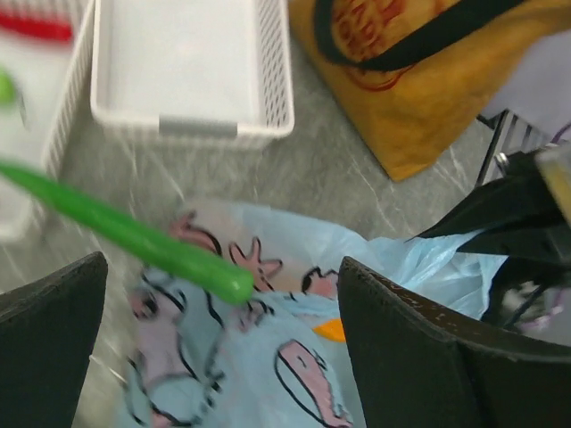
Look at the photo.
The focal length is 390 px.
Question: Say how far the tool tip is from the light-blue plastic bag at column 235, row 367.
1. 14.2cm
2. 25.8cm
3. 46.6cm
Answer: 1

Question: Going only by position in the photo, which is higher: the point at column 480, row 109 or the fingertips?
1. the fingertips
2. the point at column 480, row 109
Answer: 2

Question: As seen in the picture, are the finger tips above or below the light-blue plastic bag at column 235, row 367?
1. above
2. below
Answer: 1

